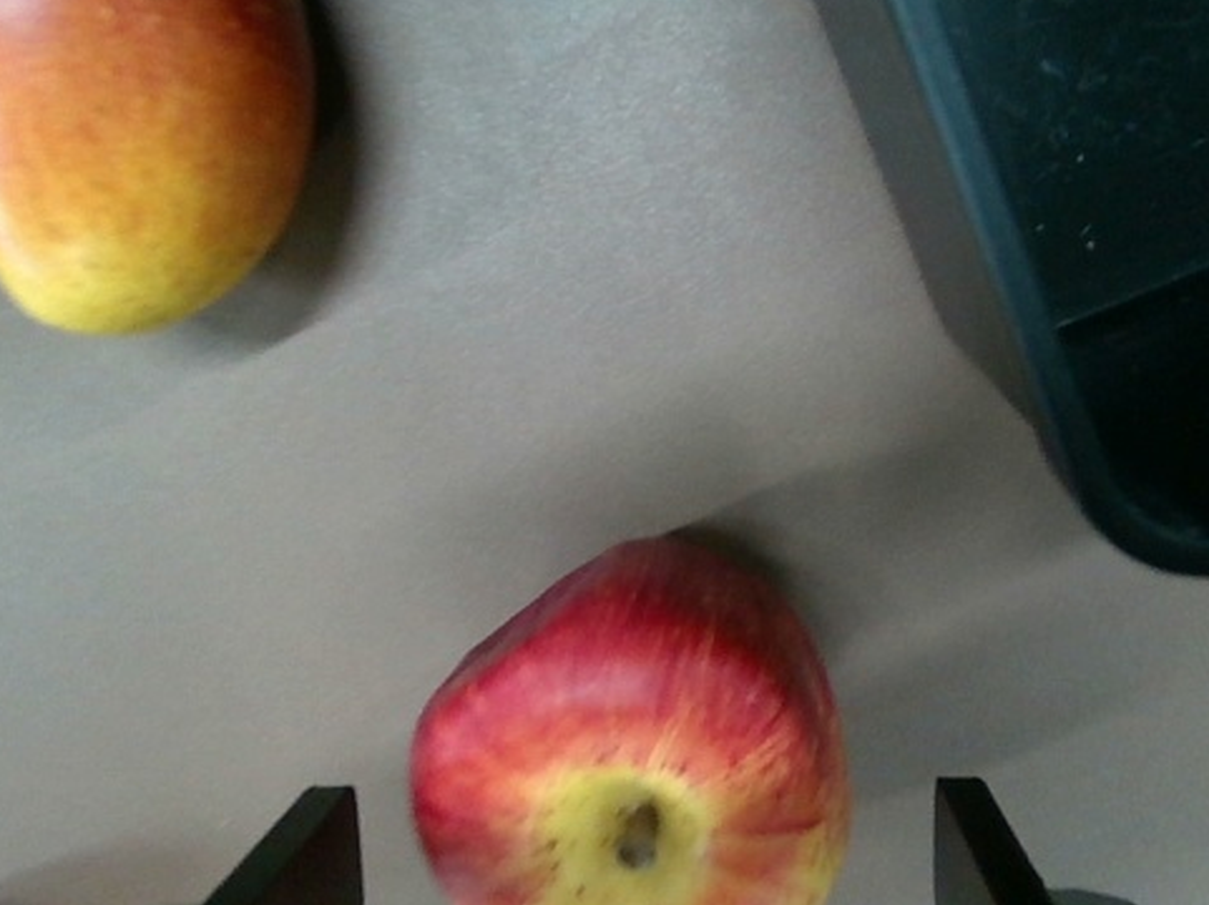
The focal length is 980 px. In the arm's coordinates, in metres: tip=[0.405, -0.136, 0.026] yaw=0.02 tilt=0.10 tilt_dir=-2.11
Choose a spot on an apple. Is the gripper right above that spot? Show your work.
Apple: at (629, 815)
Where the gripper would land: (653, 804)
Offset right in the picture ≈ 0.000 m
Offset up in the picture ≈ 0.011 m
Picture right, in the arm's axes = (cos(yaw), sin(yaw)) = (cos(0.02), sin(0.02)) = (1.000, 0.020)
Picture up, in the arm's axes = (-sin(yaw), cos(yaw)) = (-0.020, 1.000)
Move = offset right · picture right + offset up · picture up = 0.000 · (1.000, 0.020) + 0.011 · (-0.020, 1.000) = (0.000, 0.011) m
New position = tip + move = (0.405, -0.136) + (0.000, 0.011) = (0.405, -0.125) m
Distance to move = √(0.000² + 0.011²) = 0.011 m
Lined up (within 0.02 m)? 0.011 < 0.02, so yes
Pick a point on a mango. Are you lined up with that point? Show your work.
Mango: at (104, 64)
Where the gripper would land: (653, 804)
Offset right in the picture ≈ -0.073 m
Offset up in the picture ≈ 0.118 m
Picture right, in the arm's axes = (cos(yaw), sin(yaw)) = (cos(0.02), sin(0.02)) = (1.000, 0.020)
Picture up, in the arm's axes = (-sin(yaw), cos(yaw)) = (-0.020, 1.000)
Move = offset right · picture right + offset up · picture up = -0.073 · (1.000, 0.020) + 0.118 · (-0.020, 1.000) = (-0.075, 0.117) m
New position = tip + move = (0.405, -0.136) + (-0.075, 0.117) = (0.330, -0.019) m
Distance to move = √((-0.075)² + 0.117²) = 0.139 m
Lined up (within 0.02 m)? 0.139 ≥ 0.02, so no
